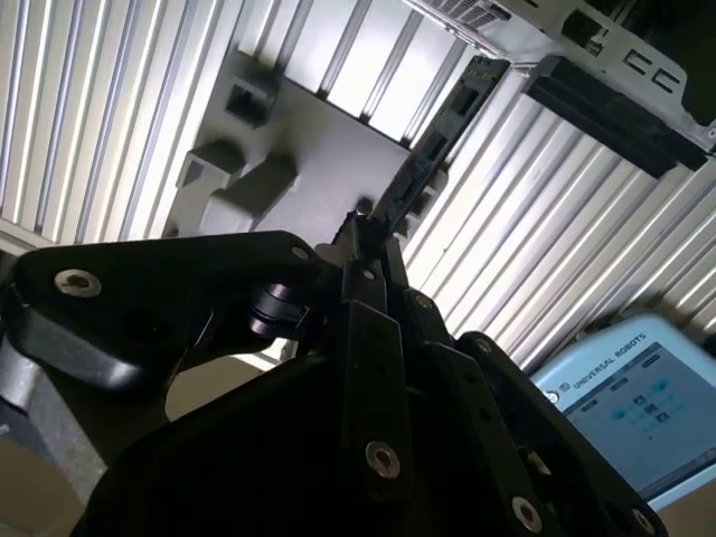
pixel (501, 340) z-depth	44.5 centimeters
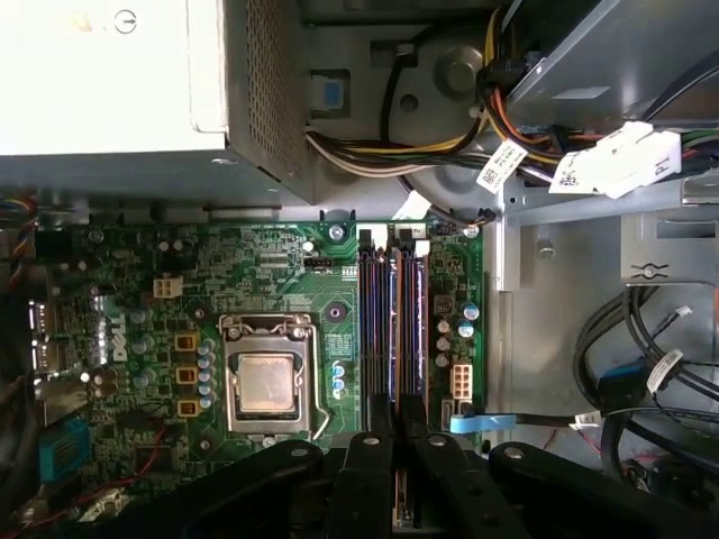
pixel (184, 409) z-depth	24.5 centimeters
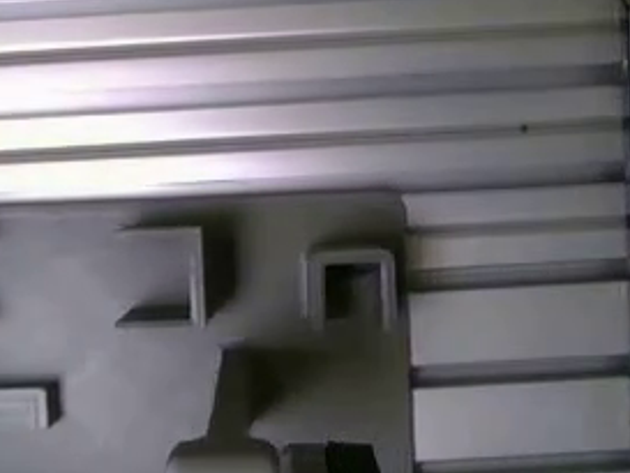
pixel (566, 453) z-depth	38.4 centimeters
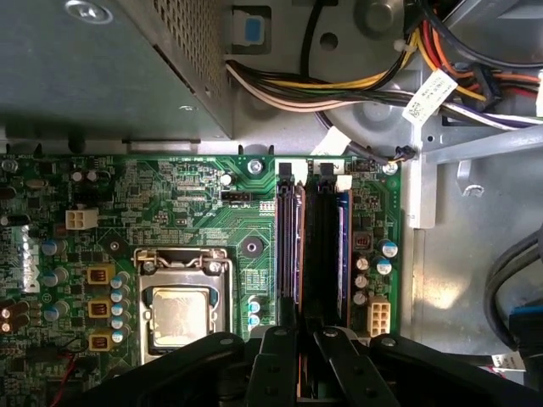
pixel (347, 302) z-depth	15.9 centimeters
